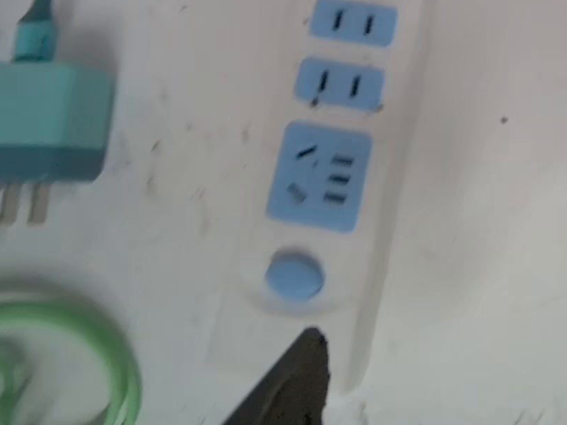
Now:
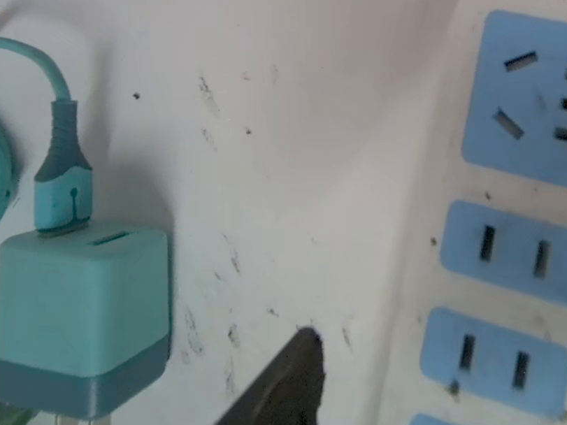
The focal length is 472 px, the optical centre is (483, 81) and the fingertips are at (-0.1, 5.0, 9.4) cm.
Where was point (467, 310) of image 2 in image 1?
[325, 57]
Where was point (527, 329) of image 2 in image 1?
[359, 63]
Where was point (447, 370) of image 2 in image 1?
[311, 92]
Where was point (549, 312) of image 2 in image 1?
[372, 51]
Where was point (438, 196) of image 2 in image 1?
out of view
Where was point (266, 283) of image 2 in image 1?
[186, 107]
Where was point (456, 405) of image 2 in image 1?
[315, 112]
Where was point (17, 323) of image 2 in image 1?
out of view
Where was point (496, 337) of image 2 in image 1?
[341, 69]
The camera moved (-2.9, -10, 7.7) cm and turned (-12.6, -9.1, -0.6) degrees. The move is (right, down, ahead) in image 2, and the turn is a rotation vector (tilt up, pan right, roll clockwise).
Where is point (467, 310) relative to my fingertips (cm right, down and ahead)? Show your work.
Same point in image 1: (325, 57)
Lens distortion: small
With the camera's turn undone = (325, 57) rotated by (12.6, 9.1, 0.6) degrees = (402, -48)
Disparity in y = -48 - 310 = -358 px
Pixels from centre = -48 - 81 = -129 px
Depth = (focal length × move down - pixels from centre × move ahead) / disparity = (472 × (-10) - (-129) × 7.7) / (-358) = (-4720 - (-993.3)) / (-358) = -3726.7 / (-358) = 10.4 cm
Right of the camera ≈ -0.4 cm
Down from the camera ≈ 4.7 cm
Offset = (right, down, depth) - fingertips = (-0.4, 4.7, 10.4) - (-0.1, 5.0, 9.4) = (-0.3, -0.3, 1.0) cm
Would the fingertips close on that exact spot? maybe
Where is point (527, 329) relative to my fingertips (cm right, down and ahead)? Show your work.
Same point in image 1: (359, 63)
Lens distortion: small
With the camera's turn undone = (359, 63) rotated by (12.6, 9.1, 0.6) degrees = (435, -43)
Disparity in y = -43 - 329 = -372 px
Pixels from centre = -43 - 81 = -124 px
Depth = (focal length × move down - pixels from centre × move ahead) / disparity = (472 × (-10) - (-124) × 7.7) / (-372) = (-4720 - (-954.8)) / (-372) = -3765.2 / (-372) = 10.1 cm
Right of the camera ≈ 0.9 cm
Down from the camera ≈ 5.0 cm
Offset = (right, down, depth) - fingertips = (0.9, 5.0, 10.1) - (-0.1, 5.0, 9.4) = (1.0, 0.0, 0.7) cm
Would the fingertips close on that exact spot? maybe
